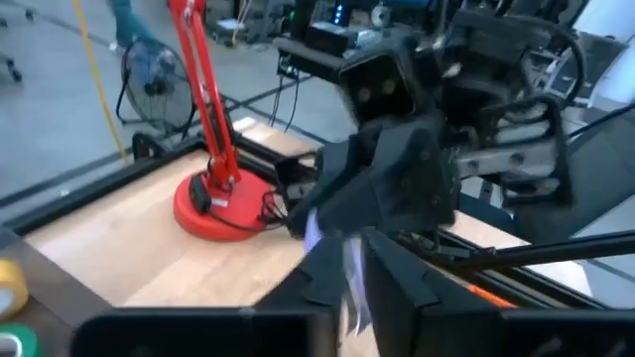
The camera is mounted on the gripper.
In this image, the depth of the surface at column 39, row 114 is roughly 202 cm.
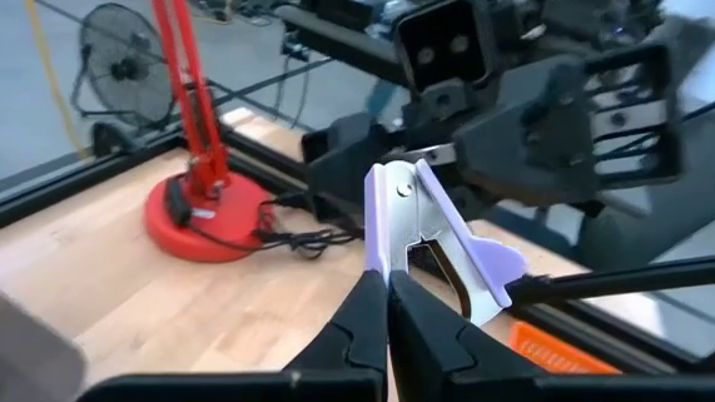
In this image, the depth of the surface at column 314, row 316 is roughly 41 cm.
